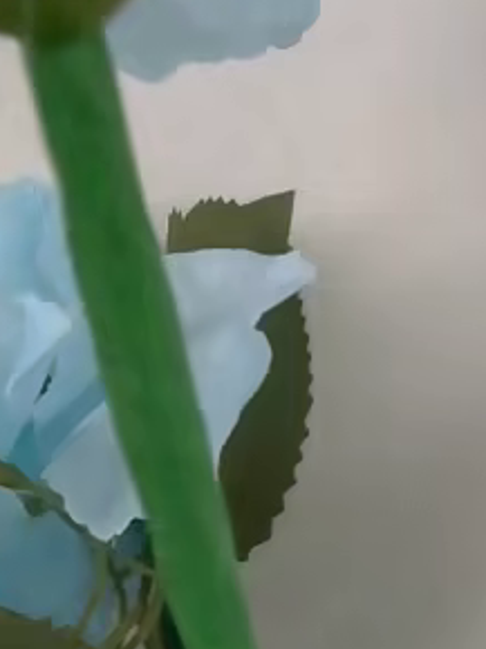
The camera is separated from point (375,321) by 8.1 inches.
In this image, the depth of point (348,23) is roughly 8.2 inches.
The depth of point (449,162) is 7.9 inches.
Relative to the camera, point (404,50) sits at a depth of 8.1 inches.
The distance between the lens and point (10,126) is 9.1 inches.
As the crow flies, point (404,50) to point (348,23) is 0.6 inches.
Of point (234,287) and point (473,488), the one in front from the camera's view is point (234,287).
